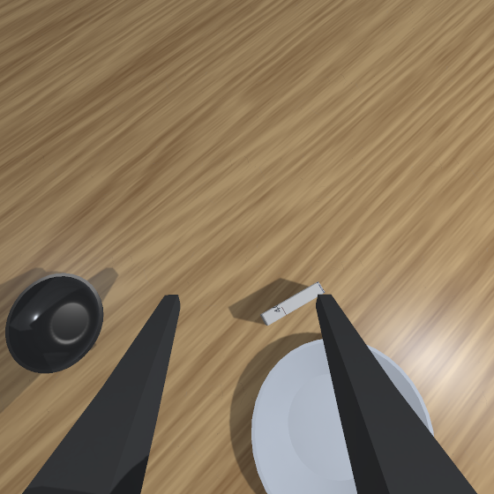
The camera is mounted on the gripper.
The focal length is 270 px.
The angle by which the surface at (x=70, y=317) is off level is 0 deg.
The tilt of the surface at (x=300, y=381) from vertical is 63 deg.
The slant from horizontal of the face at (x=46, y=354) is 48 deg.
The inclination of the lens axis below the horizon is 75 deg.
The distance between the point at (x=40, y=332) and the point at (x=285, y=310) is 236 mm.
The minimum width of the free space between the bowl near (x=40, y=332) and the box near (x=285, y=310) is 143 mm.
